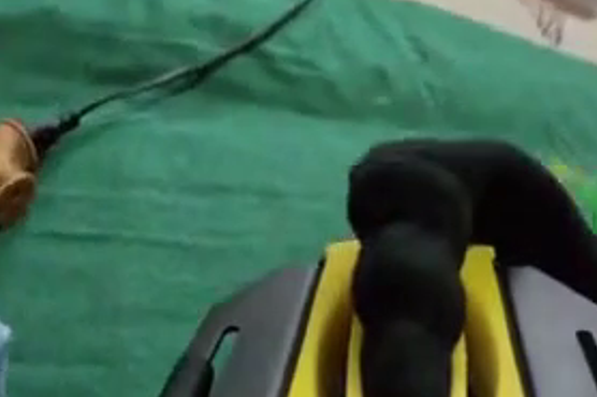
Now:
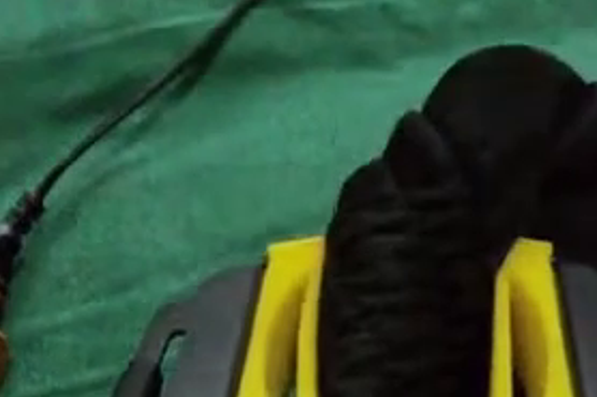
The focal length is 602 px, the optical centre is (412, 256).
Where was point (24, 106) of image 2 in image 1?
[75, 59]
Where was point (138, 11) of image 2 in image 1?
[168, 28]
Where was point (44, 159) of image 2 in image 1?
[77, 98]
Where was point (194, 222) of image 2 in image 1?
[173, 166]
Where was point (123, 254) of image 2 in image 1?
[123, 169]
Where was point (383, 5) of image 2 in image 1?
[325, 80]
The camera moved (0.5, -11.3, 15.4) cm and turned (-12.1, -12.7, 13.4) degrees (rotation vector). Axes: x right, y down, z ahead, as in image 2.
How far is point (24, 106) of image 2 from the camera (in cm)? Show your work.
Match in image 1: (75, 59)
Lens distortion: too large to triangulate
Estimated depth ≈ 30.8 cm
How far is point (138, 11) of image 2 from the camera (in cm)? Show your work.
Match in image 1: (168, 28)
Lens distortion: too large to triangulate
Estimated depth ≈ 33.7 cm
